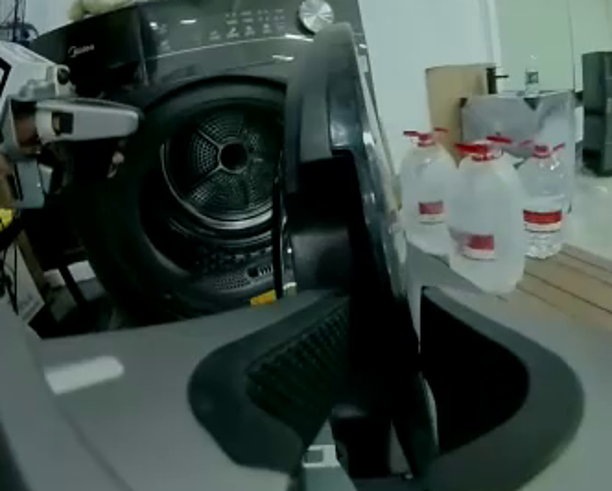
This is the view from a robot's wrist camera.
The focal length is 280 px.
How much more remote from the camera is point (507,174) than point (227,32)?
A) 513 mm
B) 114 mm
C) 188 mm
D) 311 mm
D
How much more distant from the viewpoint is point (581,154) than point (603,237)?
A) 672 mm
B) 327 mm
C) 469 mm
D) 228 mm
A
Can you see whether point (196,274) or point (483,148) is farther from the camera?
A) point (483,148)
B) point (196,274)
A
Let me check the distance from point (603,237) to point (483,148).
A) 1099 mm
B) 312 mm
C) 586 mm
A
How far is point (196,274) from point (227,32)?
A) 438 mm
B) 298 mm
A
